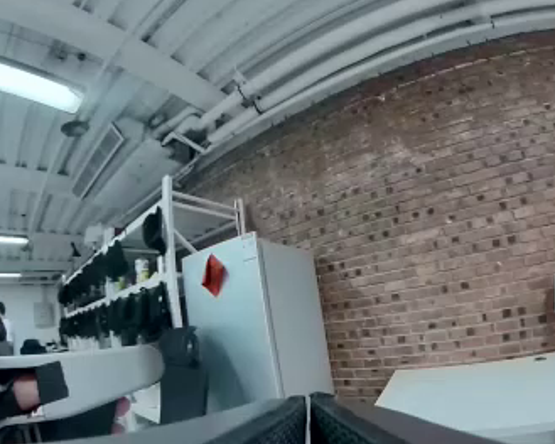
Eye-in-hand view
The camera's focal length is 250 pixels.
From where the picture was taken, the desk at pixel column 532, row 395 is about 0.49m away.
Measured from the camera, the surface at column 356, row 120 is 1.53m away.
The surface at column 481, row 85 is at a depth of 1.12m.
The surface at column 145, row 137 and the desk at pixel column 532, row 395 sit about 2.71m from each other.
The distance from the camera to the surface at column 230, row 98 exceeds that to the surface at column 294, row 56 by 0.23m.
Looking through the camera, the surface at column 157, row 48 is about 1.52m away.
From the lens, the surface at column 112, row 306 is about 1.50m away.
The distance between the lens and the surface at column 145, row 137 is 1.94m.
